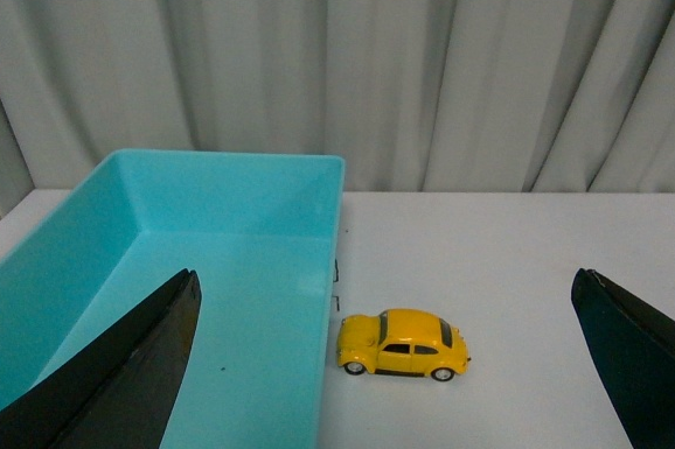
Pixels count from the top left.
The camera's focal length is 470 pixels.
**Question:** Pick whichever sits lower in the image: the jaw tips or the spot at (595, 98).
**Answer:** the jaw tips

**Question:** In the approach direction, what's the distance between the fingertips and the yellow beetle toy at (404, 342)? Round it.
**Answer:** 17 centimetres

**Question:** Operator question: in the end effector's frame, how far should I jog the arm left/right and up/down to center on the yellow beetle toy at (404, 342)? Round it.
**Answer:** right by 4 centimetres, down by 22 centimetres

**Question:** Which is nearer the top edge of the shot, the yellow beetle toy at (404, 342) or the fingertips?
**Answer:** the fingertips

